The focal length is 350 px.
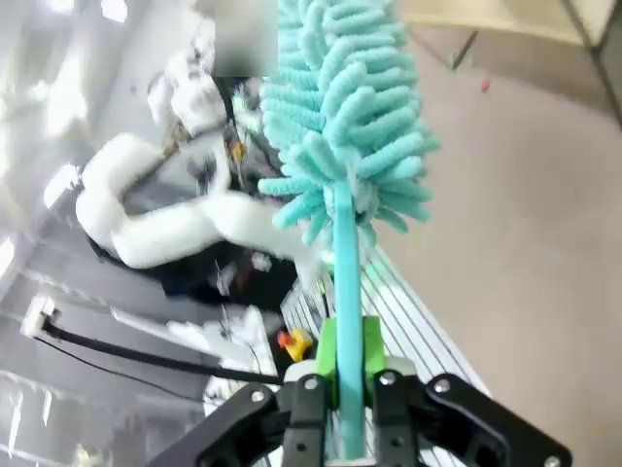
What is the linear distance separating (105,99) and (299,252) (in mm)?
5101

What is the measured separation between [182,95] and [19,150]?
2.602 meters

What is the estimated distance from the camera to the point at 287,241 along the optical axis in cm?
86.3

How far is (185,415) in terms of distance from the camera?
300.2 centimetres

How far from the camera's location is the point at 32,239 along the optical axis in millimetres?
3110

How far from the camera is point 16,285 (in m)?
2.623

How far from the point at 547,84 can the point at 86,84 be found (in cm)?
446.3

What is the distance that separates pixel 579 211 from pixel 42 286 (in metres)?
3.937

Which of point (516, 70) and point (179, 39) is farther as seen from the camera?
point (179, 39)

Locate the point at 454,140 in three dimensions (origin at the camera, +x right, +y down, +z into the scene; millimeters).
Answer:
(259, -175, 551)

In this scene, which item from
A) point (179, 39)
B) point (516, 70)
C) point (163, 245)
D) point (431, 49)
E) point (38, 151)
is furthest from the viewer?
point (179, 39)

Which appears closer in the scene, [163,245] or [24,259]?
[163,245]

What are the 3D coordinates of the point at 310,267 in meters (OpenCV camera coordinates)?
(0.020, 0.063, 0.920)

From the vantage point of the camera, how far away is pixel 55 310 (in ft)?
1.519

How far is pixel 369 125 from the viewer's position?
144mm

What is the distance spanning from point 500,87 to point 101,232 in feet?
2.838

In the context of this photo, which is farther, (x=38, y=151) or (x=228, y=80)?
(x=38, y=151)

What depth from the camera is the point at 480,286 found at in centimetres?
44.4

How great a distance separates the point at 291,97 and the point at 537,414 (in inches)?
16.43

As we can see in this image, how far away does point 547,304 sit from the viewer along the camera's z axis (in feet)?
1.145

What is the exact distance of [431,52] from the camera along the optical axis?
2.124 feet

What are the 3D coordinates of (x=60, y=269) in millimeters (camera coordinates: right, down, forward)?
(-2608, 282, 3183)

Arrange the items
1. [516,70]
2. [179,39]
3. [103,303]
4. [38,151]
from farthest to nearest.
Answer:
[179,39] → [103,303] → [38,151] → [516,70]
